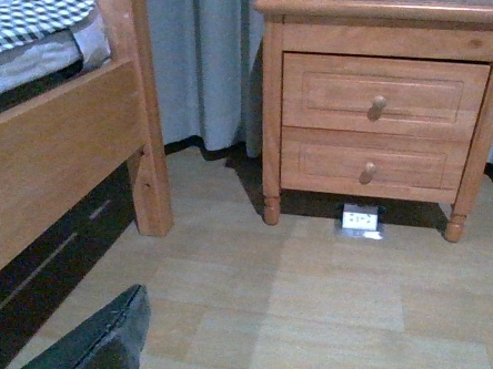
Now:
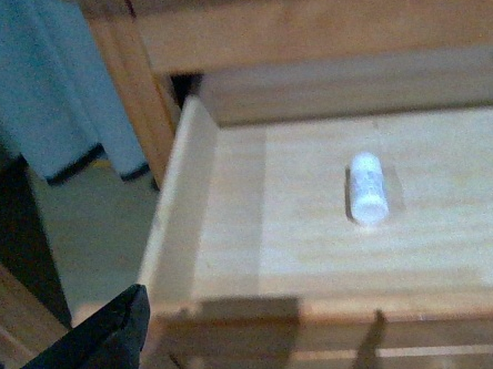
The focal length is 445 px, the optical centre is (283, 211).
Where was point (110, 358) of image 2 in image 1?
on the gripper
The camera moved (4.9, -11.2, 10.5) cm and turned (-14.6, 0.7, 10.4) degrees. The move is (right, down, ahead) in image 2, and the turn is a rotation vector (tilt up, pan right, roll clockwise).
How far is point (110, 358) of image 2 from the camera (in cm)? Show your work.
Same point in image 1: it moves with the camera, so can't triangulate
Depth by eye ≈ 8.2 cm
